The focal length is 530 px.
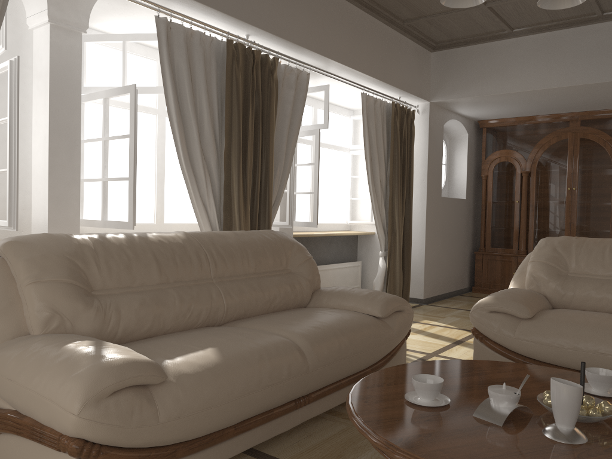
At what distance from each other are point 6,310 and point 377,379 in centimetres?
140

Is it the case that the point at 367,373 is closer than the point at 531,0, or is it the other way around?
the point at 367,373

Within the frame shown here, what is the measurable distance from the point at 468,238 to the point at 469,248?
0.14 metres

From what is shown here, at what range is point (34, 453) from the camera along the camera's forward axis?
1.64 m

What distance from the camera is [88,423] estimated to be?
58.4 inches

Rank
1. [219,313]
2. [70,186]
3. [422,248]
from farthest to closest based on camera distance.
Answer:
[422,248] > [70,186] > [219,313]

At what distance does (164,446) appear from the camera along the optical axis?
1.75m

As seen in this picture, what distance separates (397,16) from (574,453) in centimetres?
448

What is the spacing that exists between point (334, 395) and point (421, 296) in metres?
3.73

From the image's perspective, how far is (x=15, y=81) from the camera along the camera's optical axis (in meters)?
2.76

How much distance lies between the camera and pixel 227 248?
2.82m

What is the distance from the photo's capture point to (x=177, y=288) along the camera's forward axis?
245cm

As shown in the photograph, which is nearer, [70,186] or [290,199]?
[70,186]

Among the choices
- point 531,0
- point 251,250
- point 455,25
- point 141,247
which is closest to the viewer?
point 141,247

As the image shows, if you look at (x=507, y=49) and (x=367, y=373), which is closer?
(x=367, y=373)

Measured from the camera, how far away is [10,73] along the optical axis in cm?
276

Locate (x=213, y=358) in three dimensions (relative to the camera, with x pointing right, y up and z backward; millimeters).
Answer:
(-342, -480, -1965)

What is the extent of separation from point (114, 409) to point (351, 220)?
517 centimetres

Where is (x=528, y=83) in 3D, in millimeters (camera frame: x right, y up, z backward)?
(2245, 1468, -5345)

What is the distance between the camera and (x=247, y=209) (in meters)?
3.79

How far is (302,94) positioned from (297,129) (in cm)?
31

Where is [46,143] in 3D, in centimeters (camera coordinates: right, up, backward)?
(-154, 51, -313)

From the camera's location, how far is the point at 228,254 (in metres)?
2.79
